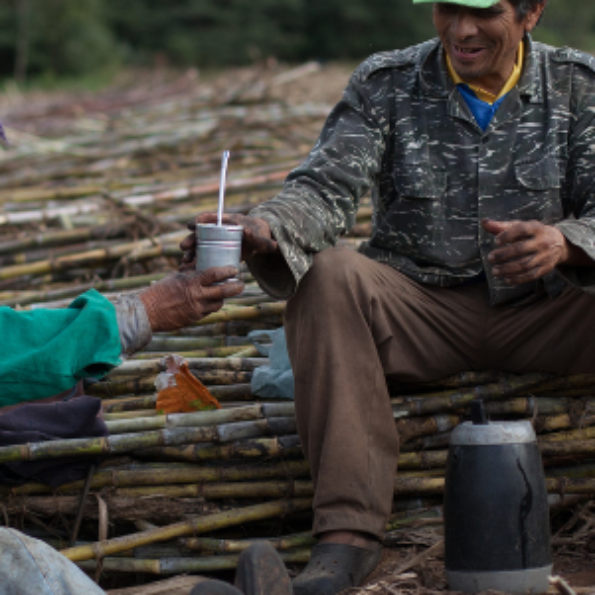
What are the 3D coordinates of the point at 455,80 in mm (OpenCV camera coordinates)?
(443, -613, 3418)

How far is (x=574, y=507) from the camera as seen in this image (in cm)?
343

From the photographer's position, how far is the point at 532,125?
3382 mm

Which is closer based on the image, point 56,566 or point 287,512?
point 56,566

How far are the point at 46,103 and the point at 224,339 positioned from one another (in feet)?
38.9

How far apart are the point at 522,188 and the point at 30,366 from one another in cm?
161

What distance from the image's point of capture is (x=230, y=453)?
3237 millimetres

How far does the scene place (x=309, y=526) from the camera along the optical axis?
341 cm

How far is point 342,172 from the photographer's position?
3.30m

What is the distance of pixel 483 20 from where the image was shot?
322cm

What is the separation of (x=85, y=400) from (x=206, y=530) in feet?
1.58

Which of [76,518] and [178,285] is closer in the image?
[178,285]

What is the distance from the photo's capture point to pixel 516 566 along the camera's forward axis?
283 centimetres

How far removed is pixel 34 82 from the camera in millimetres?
39927

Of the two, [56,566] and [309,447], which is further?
[309,447]

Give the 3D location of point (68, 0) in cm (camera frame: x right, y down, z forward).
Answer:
(-860, -1112, 4435)

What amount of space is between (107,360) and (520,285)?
1.27 metres

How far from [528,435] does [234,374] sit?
991mm

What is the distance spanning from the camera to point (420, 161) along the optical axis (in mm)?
3398

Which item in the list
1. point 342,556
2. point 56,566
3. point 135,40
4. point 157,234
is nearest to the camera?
point 56,566

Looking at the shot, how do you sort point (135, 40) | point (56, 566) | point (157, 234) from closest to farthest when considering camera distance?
1. point (56, 566)
2. point (157, 234)
3. point (135, 40)

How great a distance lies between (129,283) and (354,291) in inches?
52.0

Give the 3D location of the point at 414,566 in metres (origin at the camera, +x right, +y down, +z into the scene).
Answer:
(0.30, 0.69, 3.08)
